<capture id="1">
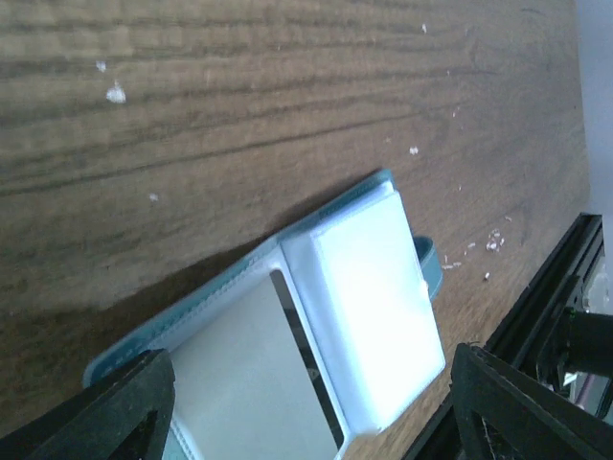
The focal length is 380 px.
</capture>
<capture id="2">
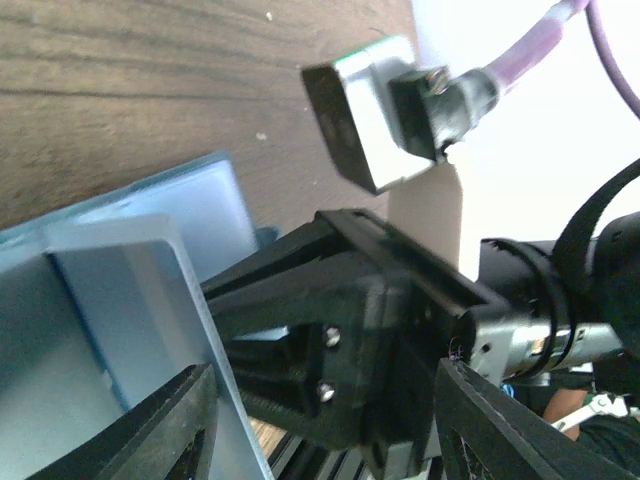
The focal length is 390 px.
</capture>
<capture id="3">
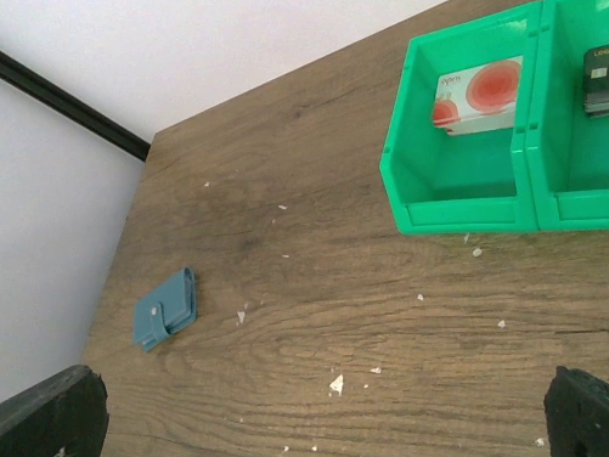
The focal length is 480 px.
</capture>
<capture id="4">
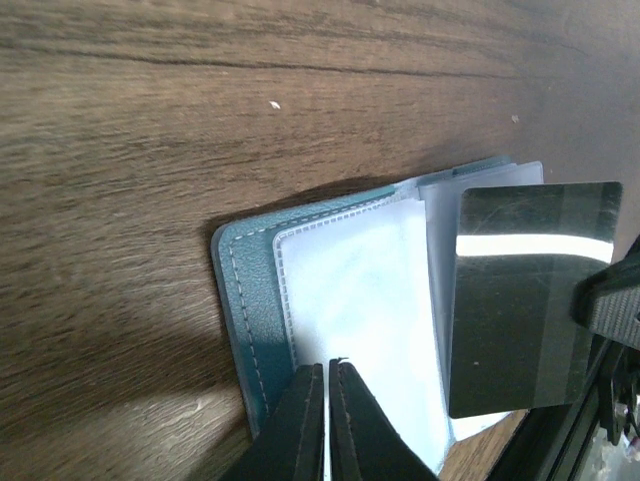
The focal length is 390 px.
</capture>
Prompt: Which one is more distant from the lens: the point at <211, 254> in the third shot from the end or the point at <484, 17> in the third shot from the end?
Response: I think the point at <484, 17> in the third shot from the end.

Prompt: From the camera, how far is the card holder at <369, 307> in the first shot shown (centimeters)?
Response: Roughly 15.8 cm from the viewpoint.

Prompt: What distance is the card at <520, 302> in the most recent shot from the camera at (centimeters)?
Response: Roughly 13.4 cm from the viewpoint.

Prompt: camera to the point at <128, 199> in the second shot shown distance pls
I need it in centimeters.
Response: 12.7 cm, roughly.

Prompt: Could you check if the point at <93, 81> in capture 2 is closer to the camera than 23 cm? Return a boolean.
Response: true

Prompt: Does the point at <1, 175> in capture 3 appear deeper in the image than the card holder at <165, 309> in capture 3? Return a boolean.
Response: true

